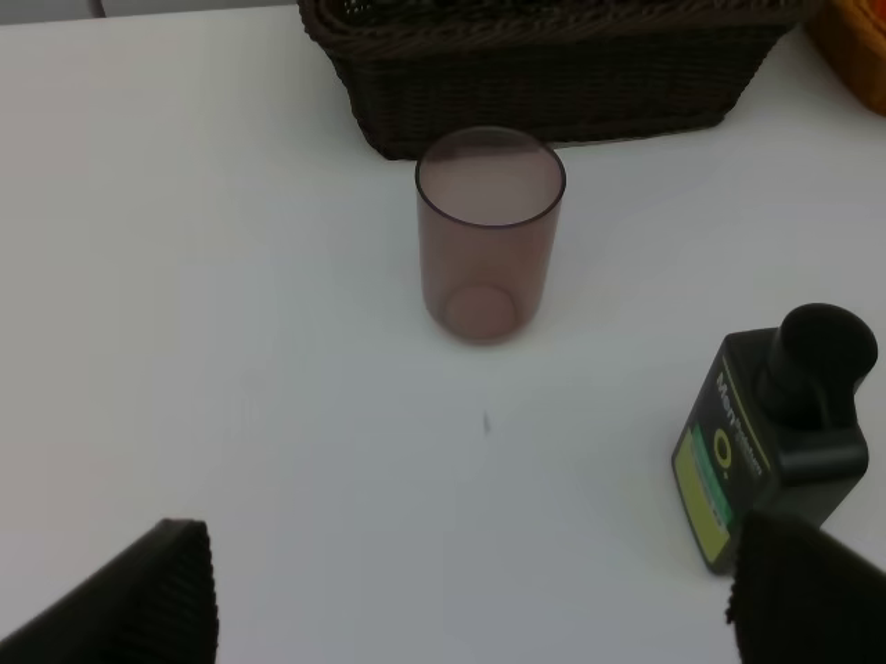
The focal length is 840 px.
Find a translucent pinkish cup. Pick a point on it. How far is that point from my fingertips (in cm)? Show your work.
Where the fingertips would meet: at (473, 540), depth: about 12.4 cm
Translucent pinkish cup: at (487, 228), depth: about 34.9 cm
Forward = object depth - fingertip depth = 34.9 - 12.4 = 22.5 cm
Right of the fingertips: about 1.2 cm
Down from the fingertips: about -7.5 cm
Distance = sqrt(forward^2 + right^2 + down^2) = sqrt(22.5^2 + 1.2^2 + (-7.5)^2) = 23.7 cm
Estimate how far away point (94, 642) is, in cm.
8.7
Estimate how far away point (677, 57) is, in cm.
47.4
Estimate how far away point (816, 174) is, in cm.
51.6
